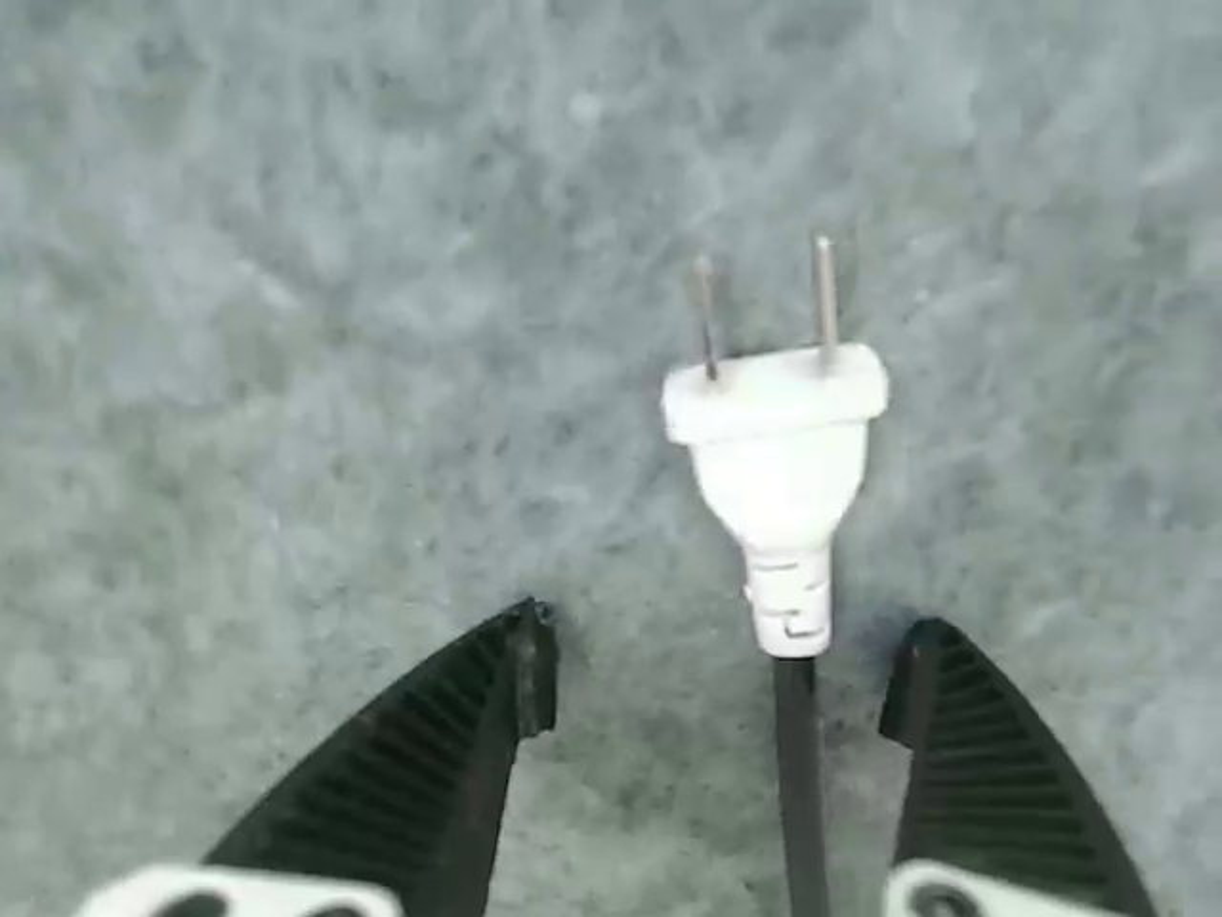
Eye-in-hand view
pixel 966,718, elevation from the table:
1.2 inches
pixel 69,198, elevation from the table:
0.0 inches
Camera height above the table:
4.2 inches
